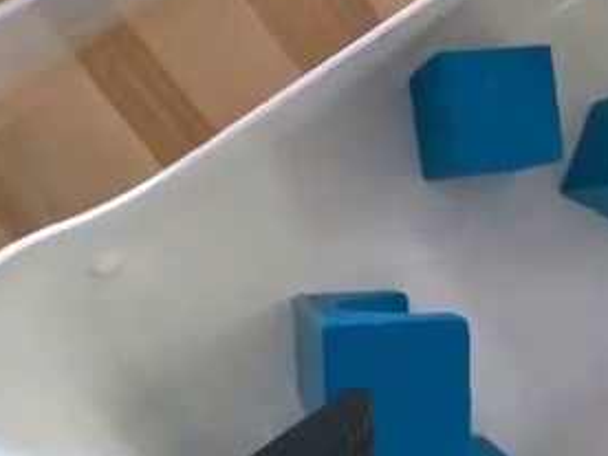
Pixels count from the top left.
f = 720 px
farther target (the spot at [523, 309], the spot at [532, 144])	the spot at [523, 309]
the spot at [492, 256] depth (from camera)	20.6cm
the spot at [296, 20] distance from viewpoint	20.2cm
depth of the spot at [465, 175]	17.9cm
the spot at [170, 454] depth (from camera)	19.8cm
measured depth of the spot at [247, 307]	20.0cm
